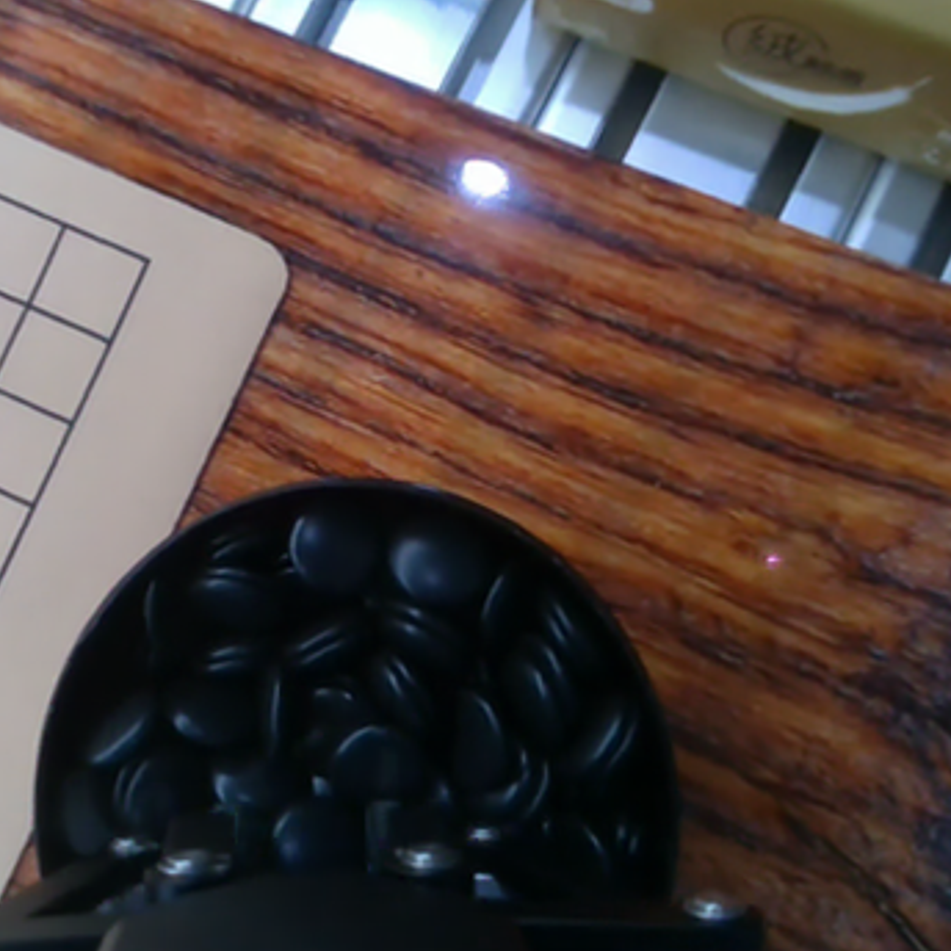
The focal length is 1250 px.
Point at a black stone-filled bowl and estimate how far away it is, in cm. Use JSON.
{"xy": [352, 656], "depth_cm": 26.0}
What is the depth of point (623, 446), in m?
0.30
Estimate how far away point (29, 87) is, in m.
0.32
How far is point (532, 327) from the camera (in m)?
0.30
